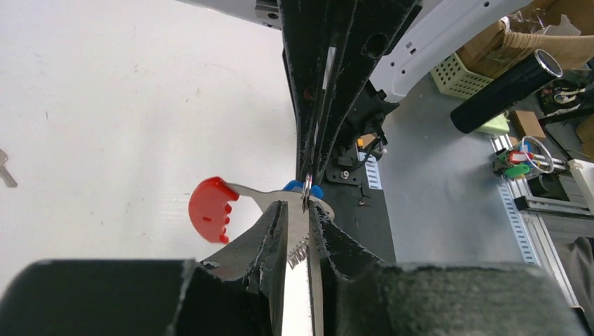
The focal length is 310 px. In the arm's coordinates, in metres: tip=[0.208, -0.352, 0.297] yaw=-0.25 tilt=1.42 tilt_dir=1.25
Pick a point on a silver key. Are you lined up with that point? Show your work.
Silver key: at (11, 183)
Going straight down, the gripper lands at: (213, 290)
Error right in the picture ≈ -0.237 m
Error up in the picture ≈ 0.096 m
Picture right, in the arm's axes = (cos(yaw), sin(yaw)) = (cos(-0.25), sin(-0.25)) = (0.969, -0.247)
Picture up, in the arm's axes = (-sin(yaw), cos(yaw)) = (0.247, 0.969)
Move = error right × picture right + error up × picture up = -0.237 × (0.969, -0.247) + 0.096 × (0.247, 0.969) = (-0.206, 0.152) m
New position = tip + move = (0.208, -0.352) + (-0.206, 0.152) = (0.002, -0.200) m
Distance to move = √((-0.206)² + 0.152²) = 0.256 m
Lined up (within 0.02 m)? 0.256 ≥ 0.02, so no
